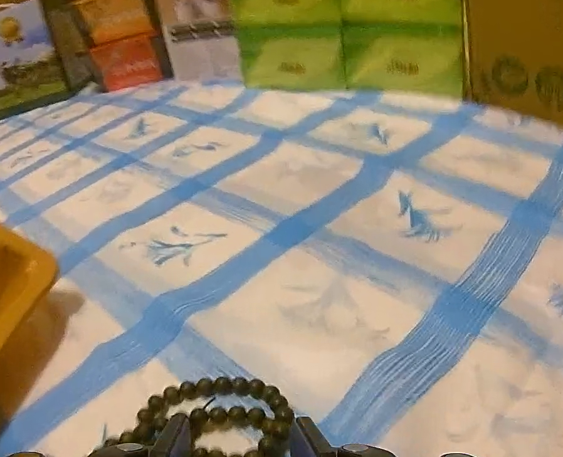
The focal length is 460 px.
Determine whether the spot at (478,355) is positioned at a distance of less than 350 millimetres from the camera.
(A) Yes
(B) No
A
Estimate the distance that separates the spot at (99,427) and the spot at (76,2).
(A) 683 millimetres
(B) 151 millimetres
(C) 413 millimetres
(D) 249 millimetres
A
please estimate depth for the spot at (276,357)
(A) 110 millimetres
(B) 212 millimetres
B
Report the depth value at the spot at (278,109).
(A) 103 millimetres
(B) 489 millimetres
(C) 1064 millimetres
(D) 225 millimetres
B
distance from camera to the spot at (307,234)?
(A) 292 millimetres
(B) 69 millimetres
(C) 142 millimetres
A
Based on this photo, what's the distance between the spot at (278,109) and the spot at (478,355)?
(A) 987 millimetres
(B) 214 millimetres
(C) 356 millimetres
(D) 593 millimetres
C
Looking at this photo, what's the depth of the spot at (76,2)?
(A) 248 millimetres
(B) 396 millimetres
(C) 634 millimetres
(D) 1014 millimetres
C
